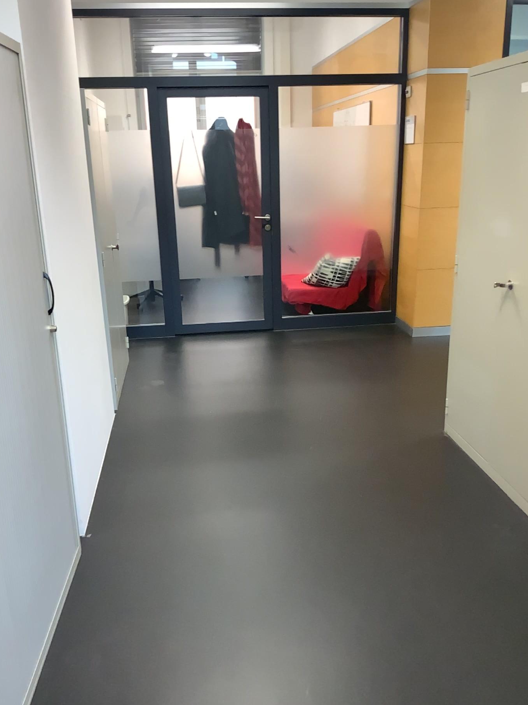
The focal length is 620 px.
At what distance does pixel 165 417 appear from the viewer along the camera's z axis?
380cm

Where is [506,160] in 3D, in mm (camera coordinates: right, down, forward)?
(1056, -834, 2686)

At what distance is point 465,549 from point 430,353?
97.4 inches

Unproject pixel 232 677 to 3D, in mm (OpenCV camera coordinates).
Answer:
(-96, 989, 1909)

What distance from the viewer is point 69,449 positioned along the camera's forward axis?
256 cm

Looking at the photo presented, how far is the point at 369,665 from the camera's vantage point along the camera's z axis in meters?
1.94

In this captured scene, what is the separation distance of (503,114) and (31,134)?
1933 mm

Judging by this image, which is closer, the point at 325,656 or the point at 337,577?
the point at 325,656

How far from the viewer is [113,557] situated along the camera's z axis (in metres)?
2.49

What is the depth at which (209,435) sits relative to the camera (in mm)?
3564

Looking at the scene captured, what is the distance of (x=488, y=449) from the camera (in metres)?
2.98

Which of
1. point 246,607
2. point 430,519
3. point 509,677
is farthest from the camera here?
point 430,519

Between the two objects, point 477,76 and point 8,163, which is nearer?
point 8,163

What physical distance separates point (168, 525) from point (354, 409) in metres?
1.58

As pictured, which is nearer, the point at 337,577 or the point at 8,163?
the point at 8,163

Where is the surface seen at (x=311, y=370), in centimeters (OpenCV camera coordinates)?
(35, 13, 453)

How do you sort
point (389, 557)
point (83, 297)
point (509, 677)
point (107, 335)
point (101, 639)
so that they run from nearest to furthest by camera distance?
1. point (509, 677)
2. point (101, 639)
3. point (389, 557)
4. point (83, 297)
5. point (107, 335)

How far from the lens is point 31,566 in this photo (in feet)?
6.18

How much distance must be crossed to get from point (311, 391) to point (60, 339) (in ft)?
7.16

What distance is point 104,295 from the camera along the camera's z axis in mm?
3642

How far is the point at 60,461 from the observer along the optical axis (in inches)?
86.5

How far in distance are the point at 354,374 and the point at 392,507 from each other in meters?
1.75

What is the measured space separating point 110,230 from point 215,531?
7.27 feet
